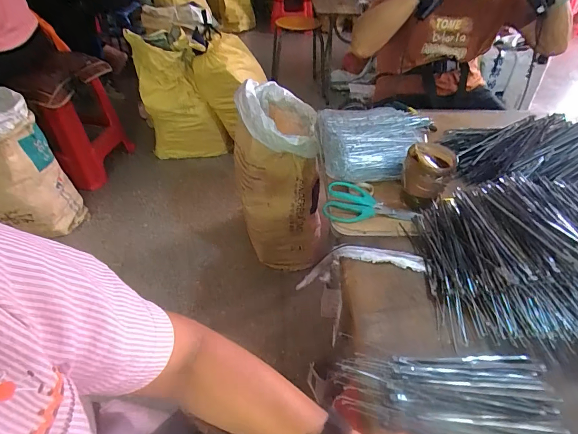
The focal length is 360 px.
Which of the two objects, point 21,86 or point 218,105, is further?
point 218,105

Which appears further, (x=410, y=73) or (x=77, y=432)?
(x=410, y=73)

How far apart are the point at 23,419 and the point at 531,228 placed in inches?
23.58

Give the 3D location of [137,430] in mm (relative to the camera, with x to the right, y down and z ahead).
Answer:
(-155, 218, 367)

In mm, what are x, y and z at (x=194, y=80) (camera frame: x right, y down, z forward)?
(-374, -542, 1427)

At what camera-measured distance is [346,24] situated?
2346mm

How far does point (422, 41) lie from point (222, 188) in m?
1.02

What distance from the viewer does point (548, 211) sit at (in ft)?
1.78

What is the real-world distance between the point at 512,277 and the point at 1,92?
4.967ft

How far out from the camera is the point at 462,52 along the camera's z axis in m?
1.09

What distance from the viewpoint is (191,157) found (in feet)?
5.64

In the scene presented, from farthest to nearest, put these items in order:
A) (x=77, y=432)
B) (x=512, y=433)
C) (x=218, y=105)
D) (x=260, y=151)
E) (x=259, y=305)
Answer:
(x=218, y=105)
(x=259, y=305)
(x=260, y=151)
(x=512, y=433)
(x=77, y=432)

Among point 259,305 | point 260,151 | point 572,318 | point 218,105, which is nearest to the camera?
point 572,318

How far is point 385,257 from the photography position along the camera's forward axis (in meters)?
0.58

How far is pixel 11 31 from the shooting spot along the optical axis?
3.822 feet

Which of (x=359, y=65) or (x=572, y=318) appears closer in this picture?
(x=572, y=318)

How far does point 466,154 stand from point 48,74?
4.422 ft

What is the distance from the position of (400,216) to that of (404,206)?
29 millimetres

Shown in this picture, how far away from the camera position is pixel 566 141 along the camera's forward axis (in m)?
0.72

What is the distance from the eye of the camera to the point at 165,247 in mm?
1405

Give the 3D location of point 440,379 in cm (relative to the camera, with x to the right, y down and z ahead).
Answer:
(18.4, 19.8, 43.7)

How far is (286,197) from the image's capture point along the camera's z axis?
1.10 meters

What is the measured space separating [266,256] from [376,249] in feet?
2.51
